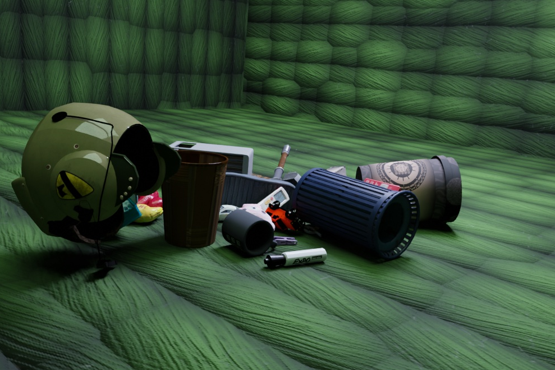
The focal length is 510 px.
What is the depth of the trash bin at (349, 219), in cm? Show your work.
Edges: (294, 196), (418, 228)
True size across the line of sight ≈ 26.8 cm
Size in pixels = √((418 − 294)² + (228 − 196)²) = 128 px
Depth = focal length × true size / size in pixels = 510 × 26.8 / 128 = 106.8 cm
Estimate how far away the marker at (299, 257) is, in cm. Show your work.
Edges: (264, 262), (327, 254)
True size across the line of sight ≈ 11.7 cm
Size in pixels = √((327 − 264)² + (262 − 254)²) = 64 px
Depth = focal length × true size / size in pixels = 510 × 11.7 / 64 = 93.2 cm
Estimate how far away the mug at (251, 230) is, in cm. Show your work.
Edges: (225, 217), (270, 247)
True size across the line of sight ≈ 10.4 cm
Size in pixels = √((270 − 225)² + (247 − 217)²) = 54 px
Depth = focal length × true size / size in pixels = 510 × 10.4 / 54 = 98.2 cm
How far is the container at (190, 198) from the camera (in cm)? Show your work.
Edges: (198, 151), (183, 247)
True size across the line of sight ≈ 19.1 cm
Size in pixels = √((198 − 183)² + (247 − 151)²) = 97 px
Depth = focal length × true size / size in pixels = 510 × 19.1 / 97 = 100.4 cm
